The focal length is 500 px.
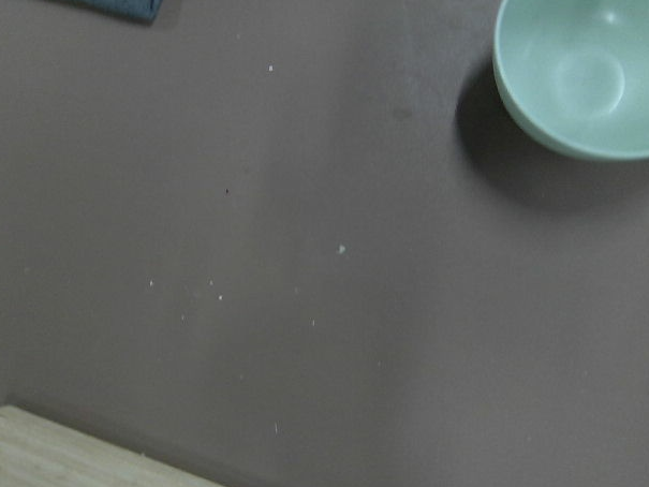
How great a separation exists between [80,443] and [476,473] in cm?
25.6

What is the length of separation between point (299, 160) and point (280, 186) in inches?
0.87

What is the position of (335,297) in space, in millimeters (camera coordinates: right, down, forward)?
(7, 36, 330)

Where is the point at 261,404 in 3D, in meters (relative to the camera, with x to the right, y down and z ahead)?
(-0.042, 0.107, 0.327)

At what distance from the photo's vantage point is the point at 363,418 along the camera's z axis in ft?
1.050

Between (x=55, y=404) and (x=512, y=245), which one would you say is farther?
(x=55, y=404)

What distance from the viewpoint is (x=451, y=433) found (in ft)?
1.029

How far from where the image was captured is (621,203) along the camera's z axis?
0.317m

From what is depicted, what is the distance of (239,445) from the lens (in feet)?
1.070

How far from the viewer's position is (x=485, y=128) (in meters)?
0.331

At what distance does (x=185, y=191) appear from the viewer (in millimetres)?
348

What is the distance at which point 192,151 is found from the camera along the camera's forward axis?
0.350 metres

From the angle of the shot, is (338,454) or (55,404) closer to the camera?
(338,454)

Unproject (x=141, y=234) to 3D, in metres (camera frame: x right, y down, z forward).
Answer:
(-0.129, -0.006, 0.348)

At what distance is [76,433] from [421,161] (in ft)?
0.972

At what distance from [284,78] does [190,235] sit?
128mm

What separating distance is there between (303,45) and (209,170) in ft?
0.359

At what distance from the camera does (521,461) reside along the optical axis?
0.308 m

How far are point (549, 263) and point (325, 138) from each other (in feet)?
0.550

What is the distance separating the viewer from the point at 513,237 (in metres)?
0.322
